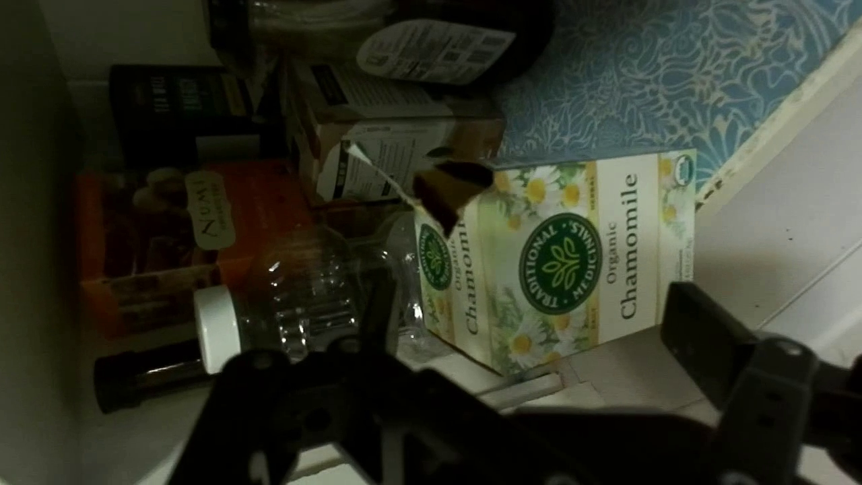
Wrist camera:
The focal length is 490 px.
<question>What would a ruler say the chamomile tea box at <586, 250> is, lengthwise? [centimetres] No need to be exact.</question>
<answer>13 cm</answer>
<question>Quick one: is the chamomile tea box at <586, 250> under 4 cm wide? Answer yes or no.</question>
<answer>no</answer>
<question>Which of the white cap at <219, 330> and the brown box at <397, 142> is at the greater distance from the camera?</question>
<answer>the brown box</answer>
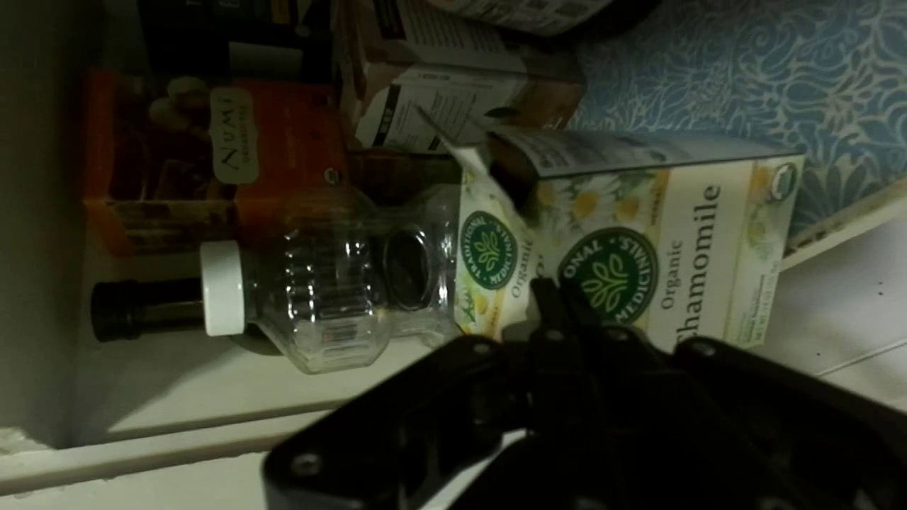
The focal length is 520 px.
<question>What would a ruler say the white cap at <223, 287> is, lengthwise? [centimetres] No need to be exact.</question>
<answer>4 cm</answer>
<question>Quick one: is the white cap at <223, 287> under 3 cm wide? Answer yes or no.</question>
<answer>yes</answer>
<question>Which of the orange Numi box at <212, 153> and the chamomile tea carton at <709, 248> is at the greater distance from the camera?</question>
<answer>the orange Numi box</answer>
